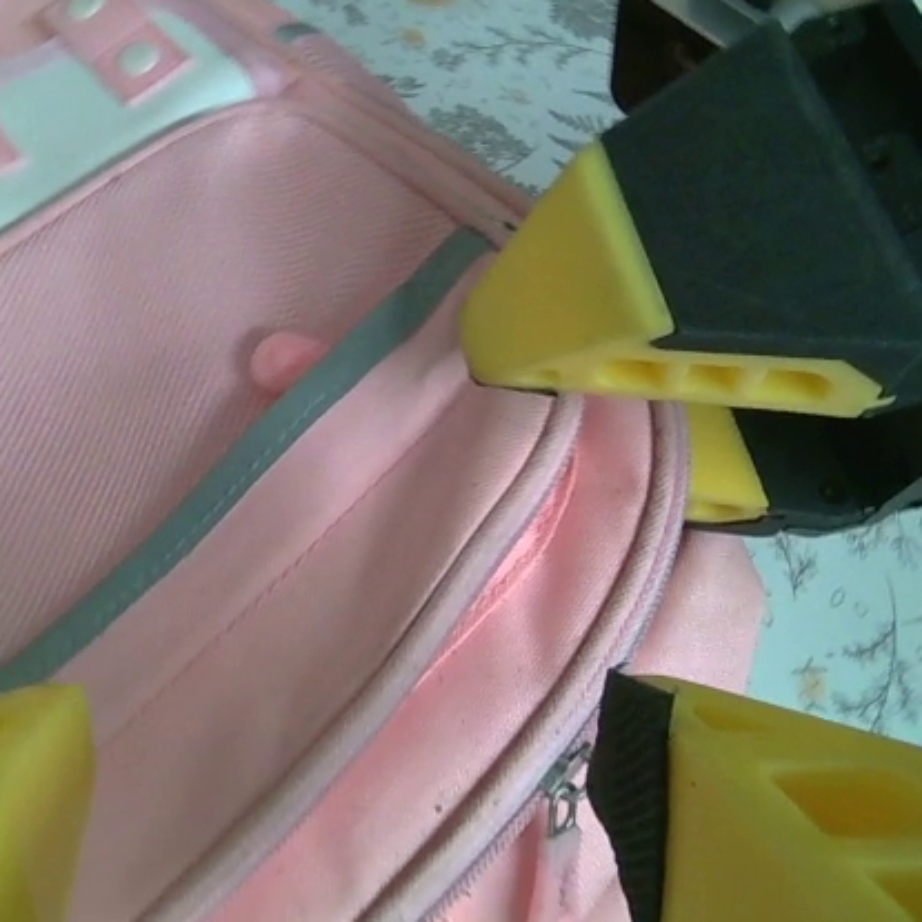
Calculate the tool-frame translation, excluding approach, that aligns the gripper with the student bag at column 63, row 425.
left 7.0 cm, down 2.7 cm
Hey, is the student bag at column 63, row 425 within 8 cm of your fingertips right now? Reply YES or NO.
NO
